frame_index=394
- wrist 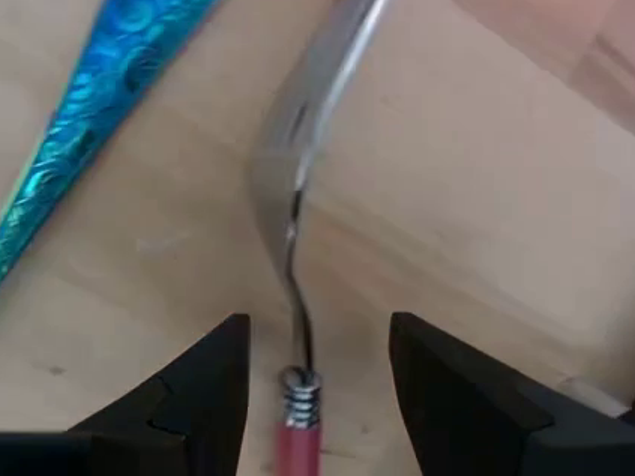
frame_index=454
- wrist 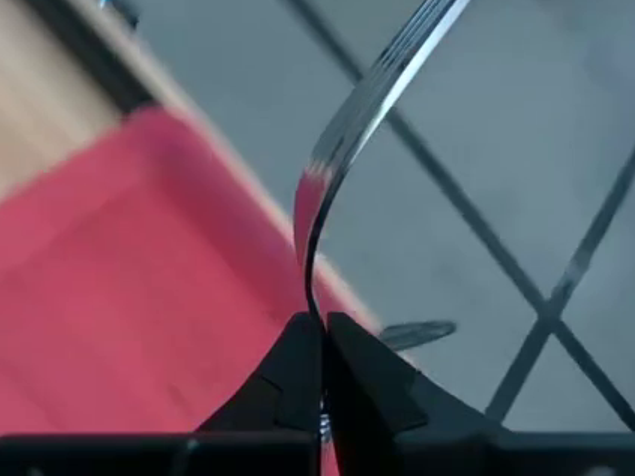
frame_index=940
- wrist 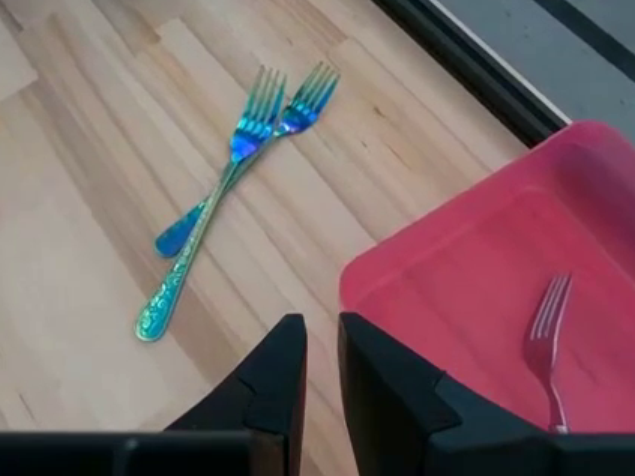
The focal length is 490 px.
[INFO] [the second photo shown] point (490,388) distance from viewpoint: 1.505 m.
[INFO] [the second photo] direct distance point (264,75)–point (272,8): 0.231 m.
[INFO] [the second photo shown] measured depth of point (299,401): 0.065 m.
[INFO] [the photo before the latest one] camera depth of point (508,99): 1.886 m.
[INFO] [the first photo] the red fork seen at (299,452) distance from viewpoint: 0.110 m.
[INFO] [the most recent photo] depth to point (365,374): 0.083 m.
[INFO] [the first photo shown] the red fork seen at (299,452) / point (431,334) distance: 0.043 m.
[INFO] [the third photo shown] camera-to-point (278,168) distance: 0.347 m.
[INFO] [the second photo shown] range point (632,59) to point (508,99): 0.973 m.
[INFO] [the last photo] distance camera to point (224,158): 0.349 m.
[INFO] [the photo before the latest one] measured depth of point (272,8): 1.435 m.
